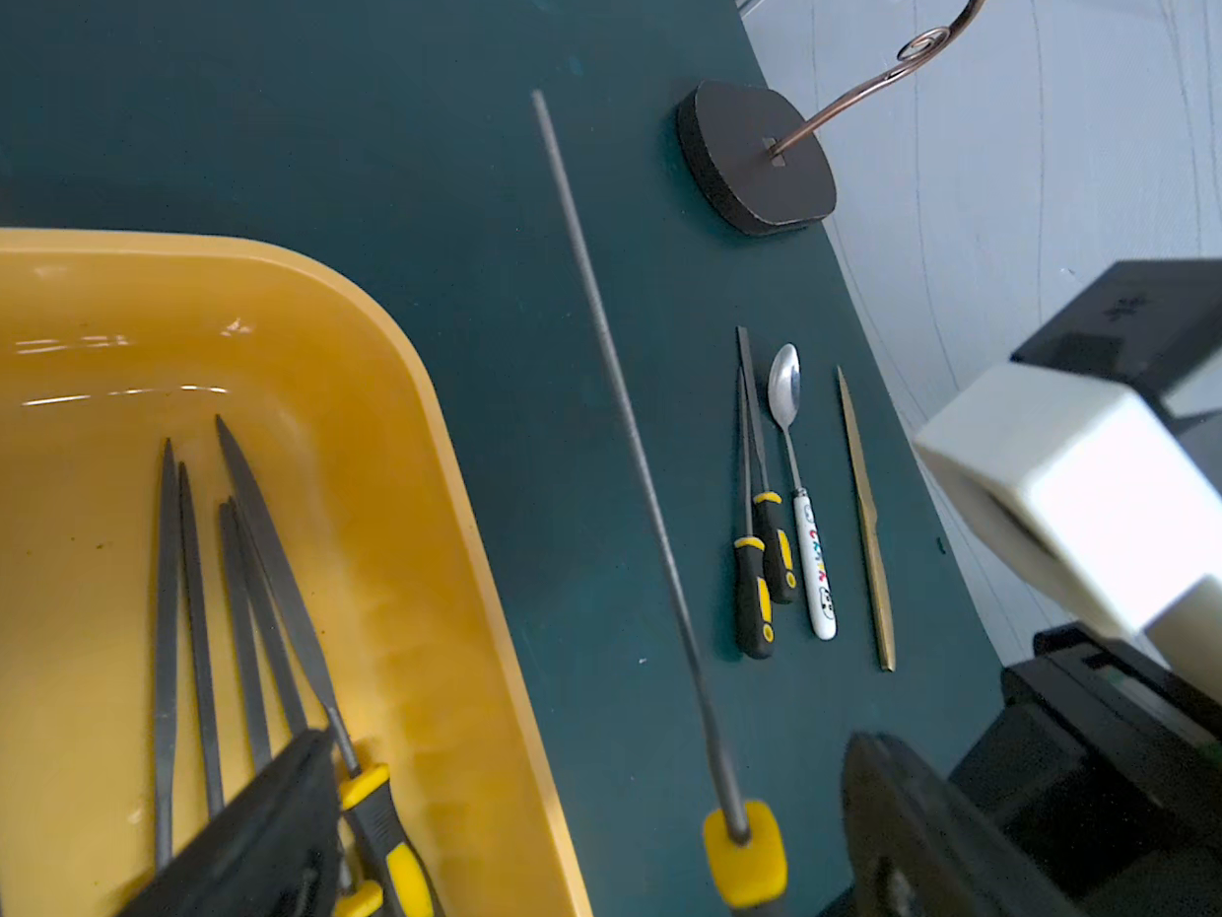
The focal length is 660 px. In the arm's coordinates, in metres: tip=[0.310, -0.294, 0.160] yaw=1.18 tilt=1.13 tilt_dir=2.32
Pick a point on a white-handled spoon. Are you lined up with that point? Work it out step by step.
White-handled spoon: pixel (805, 531)
Spot straight below the gripper: (265, 779)
Error right in the image ≈ 0.292 m
Error up in the image ≈ 0.130 m
Image right, in the arm's axes = (cos(yaw), sin(yaw)) = (cos(1.18), sin(1.18)) = (0.381, 0.925)
Image up, in the arm's axes = (-sin(yaw), cos(yaw)) = (-0.925, 0.381)
Move = error right × image right + error up × image up = 0.292 × (0.381, 0.925) + 0.130 × (-0.925, 0.381) = (-0.009, 0.320) m
New position = tip + move = (0.310, -0.294) + (-0.009, 0.320) = (0.301, 0.026) m
Distance to move = √((-0.009)² + 0.320²) = 0.320 m
Lined up (within 0.02 m)? 0.320 ≥ 0.02, so no
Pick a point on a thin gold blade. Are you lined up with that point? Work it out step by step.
Thin gold blade: pixel (868, 525)
Spot straight below the gripper: (265, 779)
Error right in the image ≈ 0.382 m
Error up in the image ≈ 0.154 m
Image right, in the arm's axes = (cos(yaw), sin(yaw)) = (cos(1.18), sin(1.18)) = (0.381, 0.925)
Image up, in the arm's axes = (-sin(yaw), cos(yaw)) = (-0.925, 0.381)
Move = error right × image right + error up × image up = 0.382 × (0.381, 0.925) + 0.154 × (-0.925, 0.381) = (0.003, 0.412) m
New position = tip + move = (0.310, -0.294) + (0.003, 0.412) = (0.313, 0.118) m
Distance to move = √(0.003² + 0.412²) = 0.412 m
Lined up (within 0.02 m)? 0.412 ≥ 0.02, so no
